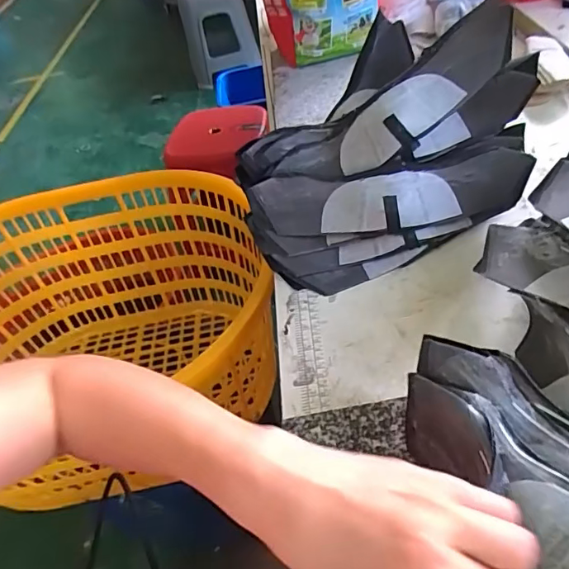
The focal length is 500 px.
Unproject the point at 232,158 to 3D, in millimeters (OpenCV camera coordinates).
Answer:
(-152, -373, 1462)

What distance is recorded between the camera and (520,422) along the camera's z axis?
1.109 feet

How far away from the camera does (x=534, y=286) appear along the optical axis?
0.406 meters

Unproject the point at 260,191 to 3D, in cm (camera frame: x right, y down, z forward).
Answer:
(-2.6, -10.5, 55.2)

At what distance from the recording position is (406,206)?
0.521 metres

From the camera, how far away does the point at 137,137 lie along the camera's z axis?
8.442ft

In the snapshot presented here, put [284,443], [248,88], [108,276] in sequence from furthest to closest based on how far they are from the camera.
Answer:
[248,88]
[108,276]
[284,443]

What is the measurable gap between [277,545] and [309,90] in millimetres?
788

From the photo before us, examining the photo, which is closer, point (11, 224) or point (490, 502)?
point (490, 502)

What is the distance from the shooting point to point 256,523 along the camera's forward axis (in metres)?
0.279

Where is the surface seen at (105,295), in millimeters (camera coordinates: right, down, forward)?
(-349, 17, 1024)

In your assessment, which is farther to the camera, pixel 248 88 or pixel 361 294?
pixel 248 88

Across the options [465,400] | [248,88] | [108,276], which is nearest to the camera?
[465,400]

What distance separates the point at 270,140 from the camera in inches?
21.93

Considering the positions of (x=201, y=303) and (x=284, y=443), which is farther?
(x=201, y=303)

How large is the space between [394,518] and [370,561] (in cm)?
2.3

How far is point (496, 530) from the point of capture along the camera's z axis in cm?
24.7

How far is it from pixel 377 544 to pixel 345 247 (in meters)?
0.355

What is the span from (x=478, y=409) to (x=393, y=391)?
0.370 ft

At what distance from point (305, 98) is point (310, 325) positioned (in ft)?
1.736

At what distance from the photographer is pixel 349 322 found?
1.695ft

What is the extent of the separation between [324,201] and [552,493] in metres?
0.353

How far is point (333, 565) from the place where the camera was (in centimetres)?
25.9
